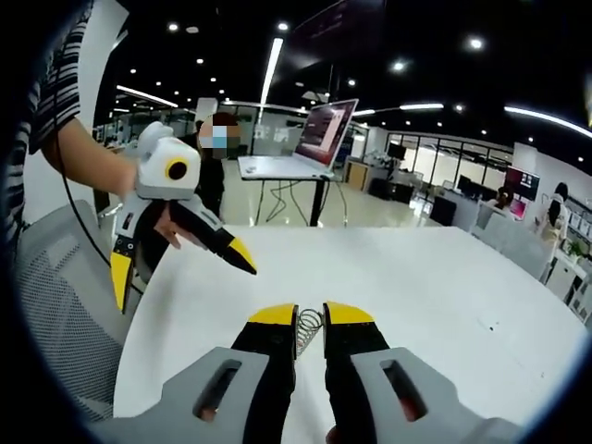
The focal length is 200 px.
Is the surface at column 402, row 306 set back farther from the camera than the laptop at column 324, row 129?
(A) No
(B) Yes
A

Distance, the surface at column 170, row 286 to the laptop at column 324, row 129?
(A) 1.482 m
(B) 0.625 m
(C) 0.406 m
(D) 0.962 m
B

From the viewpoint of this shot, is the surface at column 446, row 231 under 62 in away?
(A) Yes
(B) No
A

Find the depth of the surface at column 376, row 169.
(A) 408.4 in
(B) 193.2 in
B

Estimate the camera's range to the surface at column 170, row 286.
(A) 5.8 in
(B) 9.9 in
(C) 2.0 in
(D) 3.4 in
B

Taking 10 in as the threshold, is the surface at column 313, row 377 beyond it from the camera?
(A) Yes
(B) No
B

